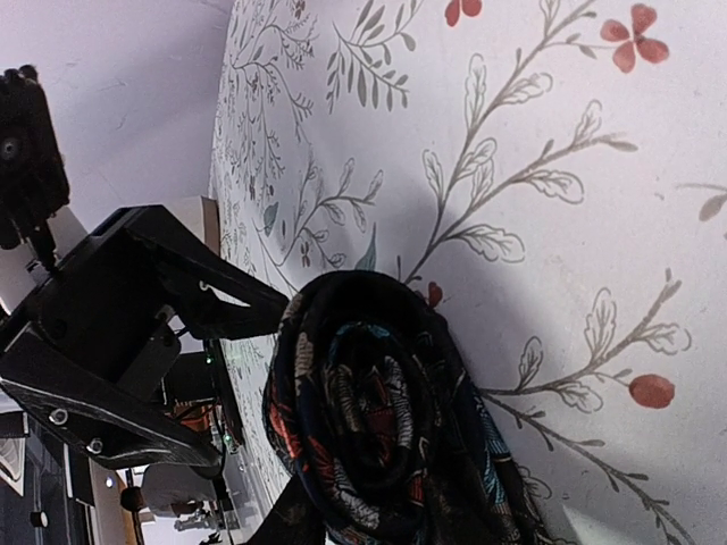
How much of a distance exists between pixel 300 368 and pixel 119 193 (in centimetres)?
54.2

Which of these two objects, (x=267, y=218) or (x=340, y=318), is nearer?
(x=340, y=318)

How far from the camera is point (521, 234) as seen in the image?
70 mm

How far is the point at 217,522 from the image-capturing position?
7.864 feet

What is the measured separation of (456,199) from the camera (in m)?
0.086

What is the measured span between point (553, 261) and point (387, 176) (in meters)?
0.058

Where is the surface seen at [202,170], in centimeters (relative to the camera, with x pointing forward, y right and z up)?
(51.5, -23.4, 14.3)

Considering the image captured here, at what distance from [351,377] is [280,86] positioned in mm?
173

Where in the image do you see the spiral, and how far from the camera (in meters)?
(386, 420), 0.079 meters

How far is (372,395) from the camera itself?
0.270 ft

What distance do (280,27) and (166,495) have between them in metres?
2.856

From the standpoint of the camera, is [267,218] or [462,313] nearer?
[462,313]

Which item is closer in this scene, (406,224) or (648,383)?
(648,383)

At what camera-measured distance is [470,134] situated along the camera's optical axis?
0.261 feet

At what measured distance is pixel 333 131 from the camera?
0.139 m

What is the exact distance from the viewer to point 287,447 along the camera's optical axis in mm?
67

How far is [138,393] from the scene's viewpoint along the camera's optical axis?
5.69 inches

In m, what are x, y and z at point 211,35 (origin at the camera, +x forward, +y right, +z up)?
(0.405, -0.195, 0.297)
